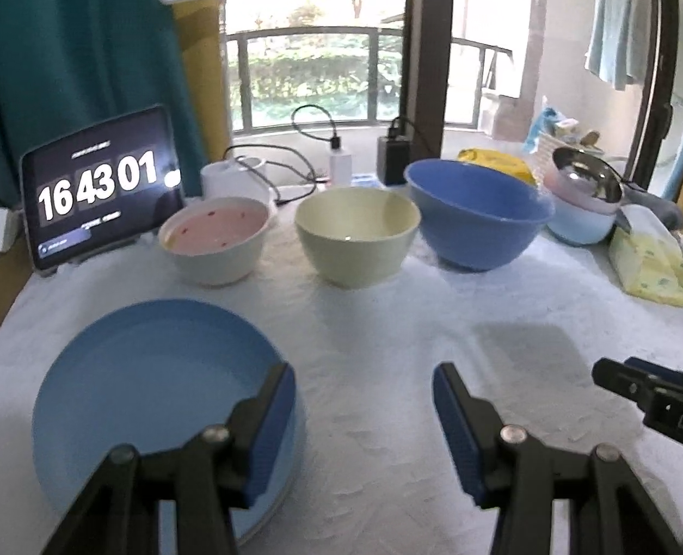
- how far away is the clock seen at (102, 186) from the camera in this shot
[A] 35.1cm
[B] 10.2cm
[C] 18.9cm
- A
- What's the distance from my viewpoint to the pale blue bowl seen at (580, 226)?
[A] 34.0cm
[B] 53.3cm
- A
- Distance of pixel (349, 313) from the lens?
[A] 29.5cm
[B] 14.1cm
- A
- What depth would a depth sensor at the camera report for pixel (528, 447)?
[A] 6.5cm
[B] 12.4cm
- A
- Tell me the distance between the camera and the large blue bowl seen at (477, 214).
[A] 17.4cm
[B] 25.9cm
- B
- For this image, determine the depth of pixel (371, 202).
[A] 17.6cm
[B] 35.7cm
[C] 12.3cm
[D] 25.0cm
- B
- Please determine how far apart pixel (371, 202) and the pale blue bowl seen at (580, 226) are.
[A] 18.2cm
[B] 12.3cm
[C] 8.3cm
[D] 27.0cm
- D
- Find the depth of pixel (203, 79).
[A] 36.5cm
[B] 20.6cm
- A
